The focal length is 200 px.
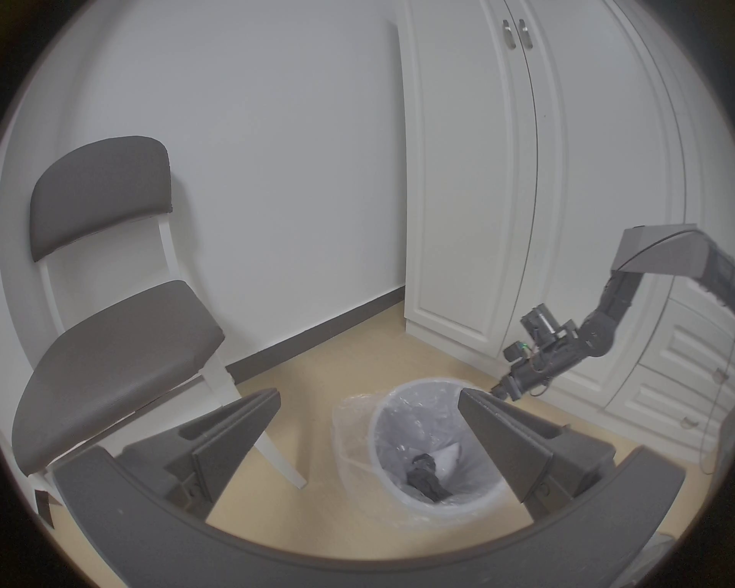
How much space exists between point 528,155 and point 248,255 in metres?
0.803

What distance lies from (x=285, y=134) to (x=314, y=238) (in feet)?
1.185

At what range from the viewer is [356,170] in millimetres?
698

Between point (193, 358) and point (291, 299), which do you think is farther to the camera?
point (291, 299)

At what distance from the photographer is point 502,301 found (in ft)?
1.647

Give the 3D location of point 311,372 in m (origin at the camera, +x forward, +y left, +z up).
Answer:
(0.682, 0.203, -0.281)

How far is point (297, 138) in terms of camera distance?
1.674 feet

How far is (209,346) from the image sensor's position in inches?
6.25

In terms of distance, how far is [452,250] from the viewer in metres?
0.578

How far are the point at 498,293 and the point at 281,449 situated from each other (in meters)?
0.735

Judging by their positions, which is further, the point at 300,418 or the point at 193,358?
the point at 300,418

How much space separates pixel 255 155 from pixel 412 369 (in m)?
0.860

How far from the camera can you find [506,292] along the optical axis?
1.591 ft

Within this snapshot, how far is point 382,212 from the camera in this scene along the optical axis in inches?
33.67

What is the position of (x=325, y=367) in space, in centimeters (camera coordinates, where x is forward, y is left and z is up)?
(70.3, 15.4, -26.7)

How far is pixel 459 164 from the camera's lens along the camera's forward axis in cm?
46.2

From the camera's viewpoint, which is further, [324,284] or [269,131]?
[324,284]

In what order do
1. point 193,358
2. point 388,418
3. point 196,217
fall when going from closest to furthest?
point 193,358
point 388,418
point 196,217

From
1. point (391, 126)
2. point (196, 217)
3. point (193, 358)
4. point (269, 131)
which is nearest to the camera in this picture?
point (193, 358)

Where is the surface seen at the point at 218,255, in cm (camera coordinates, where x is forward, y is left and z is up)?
(47.8, 42.5, 11.5)

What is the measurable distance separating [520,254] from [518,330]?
0.723 ft

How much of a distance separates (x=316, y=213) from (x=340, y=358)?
0.543 m

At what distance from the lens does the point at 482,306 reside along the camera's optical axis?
557 mm
